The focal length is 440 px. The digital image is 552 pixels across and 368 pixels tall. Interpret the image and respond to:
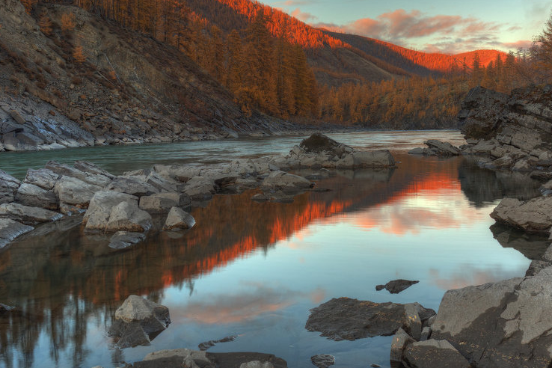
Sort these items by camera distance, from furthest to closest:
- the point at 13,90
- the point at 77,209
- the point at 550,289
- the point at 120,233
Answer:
the point at 13,90 → the point at 77,209 → the point at 120,233 → the point at 550,289

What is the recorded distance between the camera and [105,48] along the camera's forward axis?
59.5 meters

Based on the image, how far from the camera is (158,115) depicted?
5452 centimetres

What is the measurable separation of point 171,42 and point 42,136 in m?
44.2

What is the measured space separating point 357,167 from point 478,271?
1678 cm

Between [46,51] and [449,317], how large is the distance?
188 feet

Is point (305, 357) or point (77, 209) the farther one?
point (77, 209)

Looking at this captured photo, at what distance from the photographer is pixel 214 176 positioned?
57.5ft

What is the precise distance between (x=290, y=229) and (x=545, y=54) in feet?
163

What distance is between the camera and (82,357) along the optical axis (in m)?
4.87

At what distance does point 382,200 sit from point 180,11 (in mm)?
73335

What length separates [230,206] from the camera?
45.9 feet

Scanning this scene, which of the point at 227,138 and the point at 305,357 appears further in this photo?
the point at 227,138

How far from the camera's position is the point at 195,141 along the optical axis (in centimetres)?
5108

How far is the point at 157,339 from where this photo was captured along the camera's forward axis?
531 centimetres

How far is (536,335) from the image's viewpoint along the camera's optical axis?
4.40 m

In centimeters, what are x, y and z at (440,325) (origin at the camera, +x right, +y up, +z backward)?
(186, -160, -490)

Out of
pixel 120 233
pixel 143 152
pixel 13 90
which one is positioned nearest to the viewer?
pixel 120 233

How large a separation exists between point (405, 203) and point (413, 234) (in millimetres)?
4178

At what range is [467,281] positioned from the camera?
7.16 m

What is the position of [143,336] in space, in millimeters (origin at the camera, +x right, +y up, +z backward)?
(-1586, -1830, -5273)

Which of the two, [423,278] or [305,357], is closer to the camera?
[305,357]

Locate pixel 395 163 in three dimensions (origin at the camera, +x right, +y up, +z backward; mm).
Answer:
(6893, 1190, -25073)
